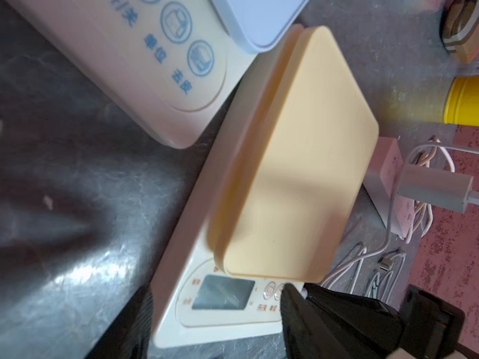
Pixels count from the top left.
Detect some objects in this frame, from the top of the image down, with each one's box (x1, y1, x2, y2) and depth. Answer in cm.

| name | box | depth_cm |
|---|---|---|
| white kitchen scale | [151, 42, 288, 348] | 12.4 |
| white power adapter | [363, 137, 415, 239] | 24.6 |
| white power adapter | [397, 164, 473, 213] | 23.9 |

